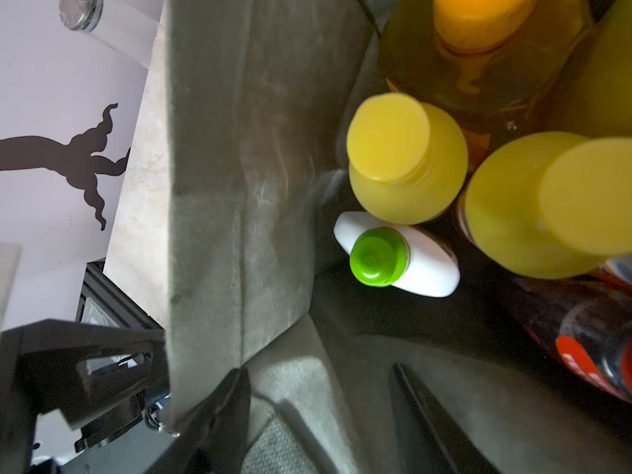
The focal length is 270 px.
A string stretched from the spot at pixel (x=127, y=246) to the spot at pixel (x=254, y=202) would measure 56.1 cm.
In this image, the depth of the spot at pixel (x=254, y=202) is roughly 10.7 cm.
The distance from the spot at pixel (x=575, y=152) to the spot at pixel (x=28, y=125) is 67.7 cm.
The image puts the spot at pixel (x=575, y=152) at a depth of 6.8 cm.
